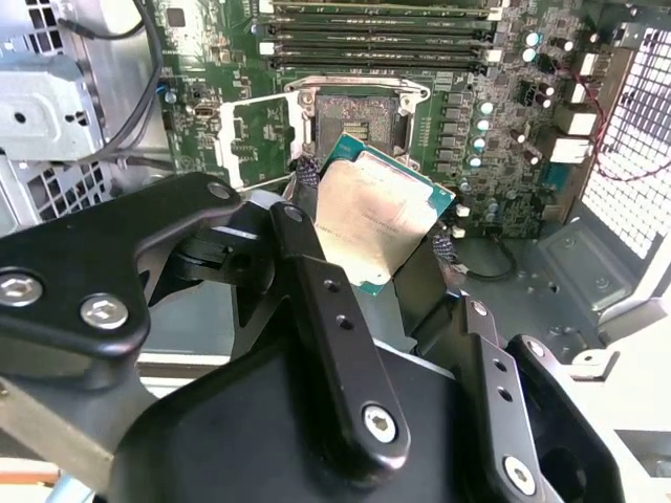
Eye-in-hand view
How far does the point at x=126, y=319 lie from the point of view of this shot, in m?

About 0.062 metres.

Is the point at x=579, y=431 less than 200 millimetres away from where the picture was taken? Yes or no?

Yes.

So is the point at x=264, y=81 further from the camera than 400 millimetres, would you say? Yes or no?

No.

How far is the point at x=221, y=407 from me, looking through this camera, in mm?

About 59 millimetres.

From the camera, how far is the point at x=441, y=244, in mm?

About 148 millimetres.

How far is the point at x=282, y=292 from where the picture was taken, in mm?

About 90 millimetres.

